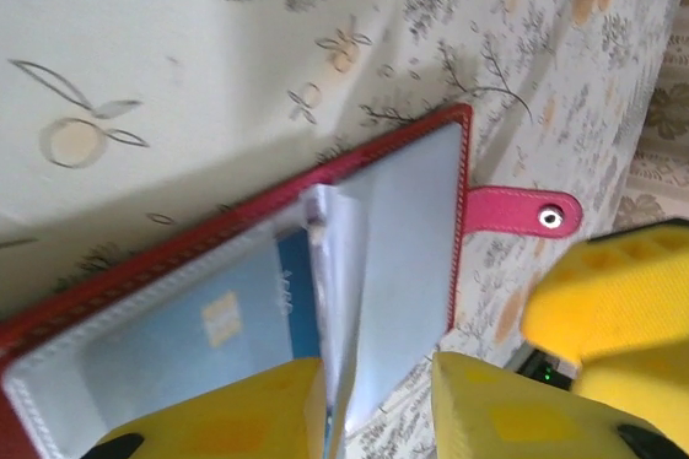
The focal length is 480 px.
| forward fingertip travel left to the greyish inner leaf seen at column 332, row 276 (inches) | 1.5 |
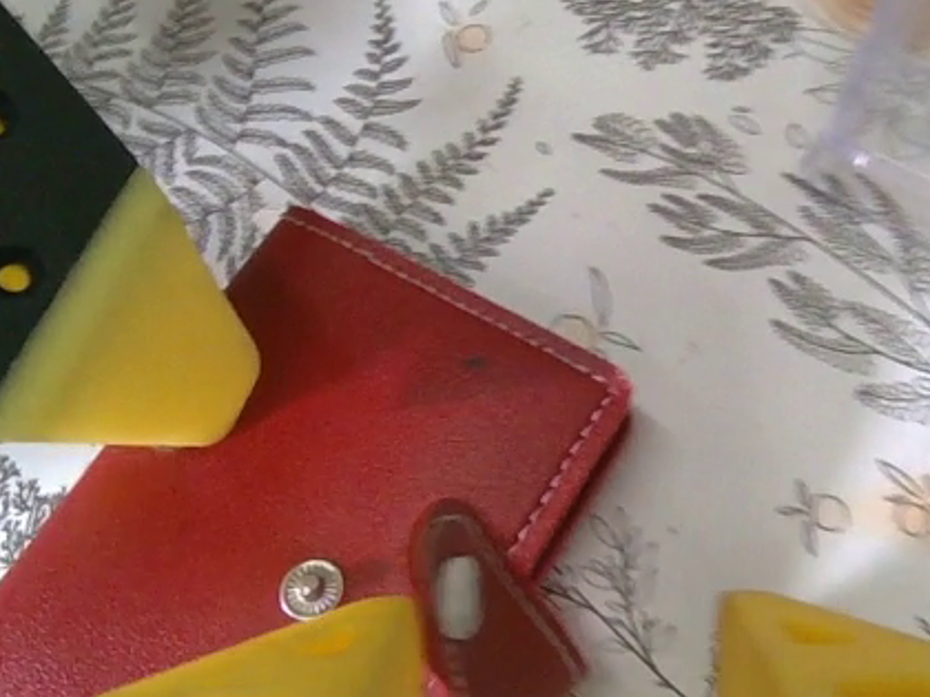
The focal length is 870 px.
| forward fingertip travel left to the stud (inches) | 0.9 |
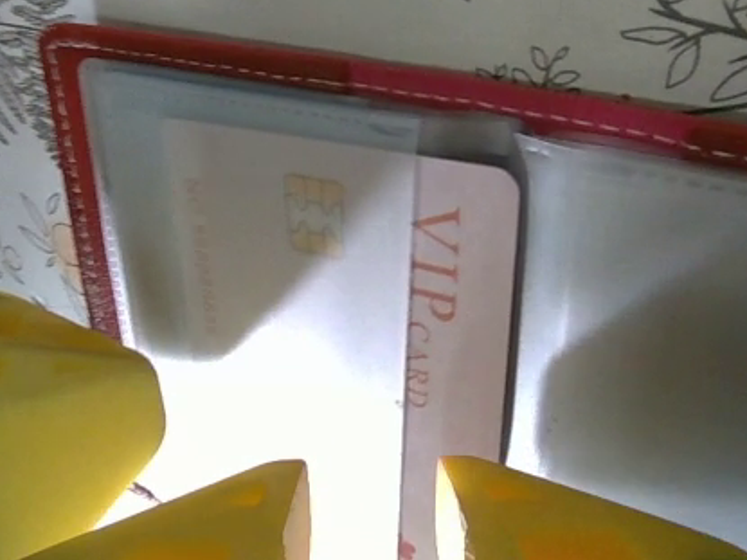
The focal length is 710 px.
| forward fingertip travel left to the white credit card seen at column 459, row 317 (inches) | 0.4 |
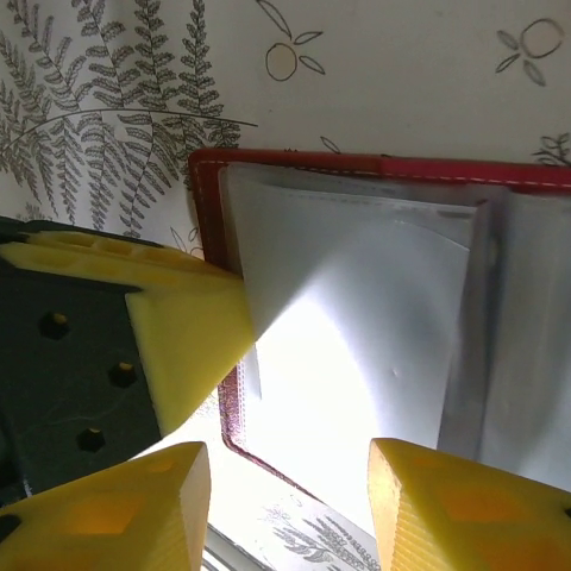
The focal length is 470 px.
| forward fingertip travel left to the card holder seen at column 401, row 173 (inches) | 1.0 |
